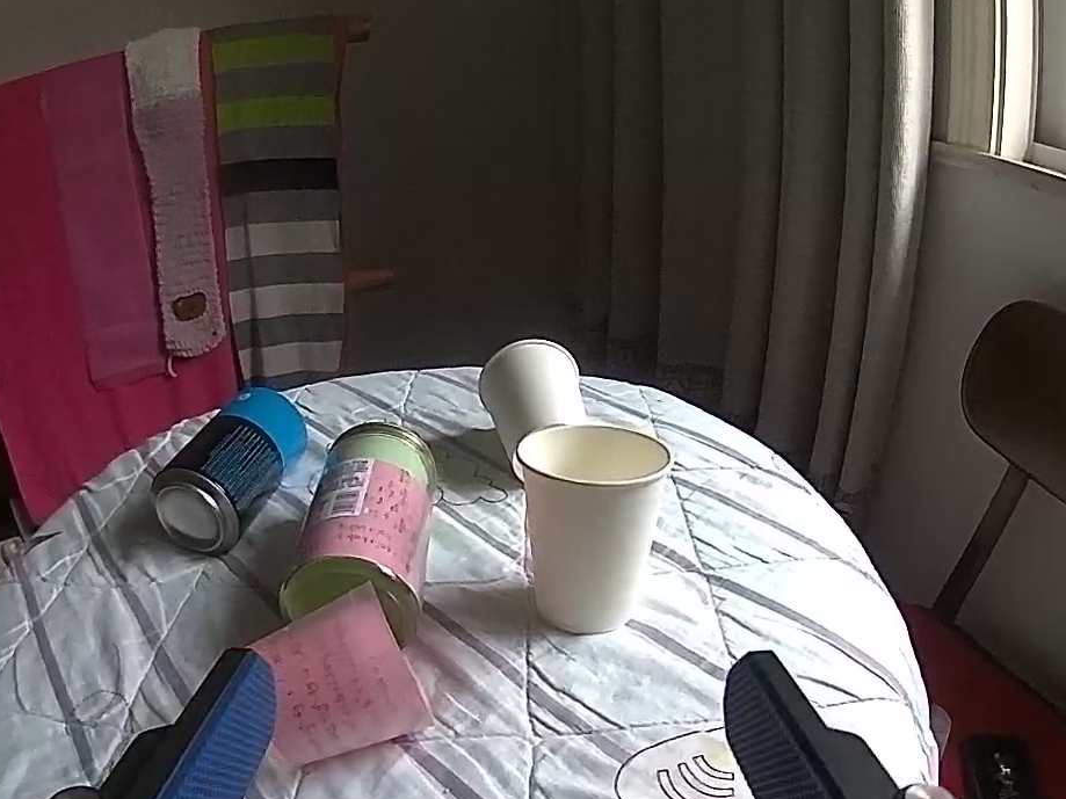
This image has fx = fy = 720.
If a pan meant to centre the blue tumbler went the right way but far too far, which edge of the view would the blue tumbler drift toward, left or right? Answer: Right.
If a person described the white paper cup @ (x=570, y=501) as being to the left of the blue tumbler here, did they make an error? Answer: Yes.
